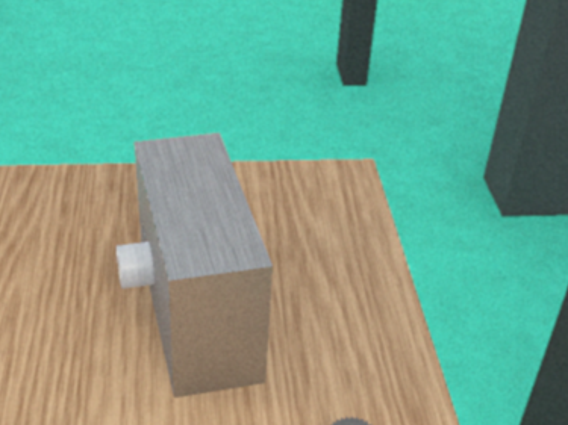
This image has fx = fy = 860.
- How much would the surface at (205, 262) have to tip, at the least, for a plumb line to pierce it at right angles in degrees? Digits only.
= 0
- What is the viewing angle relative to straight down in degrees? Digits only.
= 53
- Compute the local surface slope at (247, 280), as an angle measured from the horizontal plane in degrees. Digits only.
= 90
